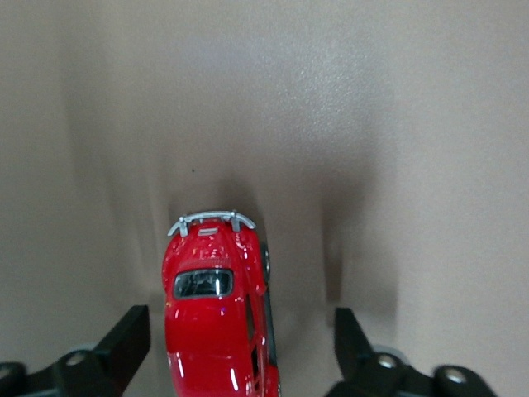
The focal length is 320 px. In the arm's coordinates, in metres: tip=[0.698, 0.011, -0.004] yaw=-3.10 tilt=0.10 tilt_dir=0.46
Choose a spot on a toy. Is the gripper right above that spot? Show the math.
Toy: pixel (216, 270)
Going straight down, the gripper lands at: (245, 316)
Gap right in the picture ≈ -0.005 m
Gap up in the picture ≈ 0.038 m
Picture right, in the arm's axes = (cos(yaw), sin(yaw)) = (cos(-3.10), sin(-3.10)) = (-0.999, -0.042)
Picture up, in the arm's axes = (-sin(yaw), cos(yaw)) = (0.042, -0.999)
Move = gap right × picture right + gap up × picture up = -0.005 × (-0.999, -0.042) + 0.038 × (0.042, -0.999) = (0.007, -0.038) m
New position = tip + move = (0.698, 0.011) + (0.007, -0.038) = (0.705, -0.027) m
Distance to move = √(0.007² + (-0.038)²) = 0.039 m
Lined up (within 0.02 m)? 0.039 ≥ 0.02, so no
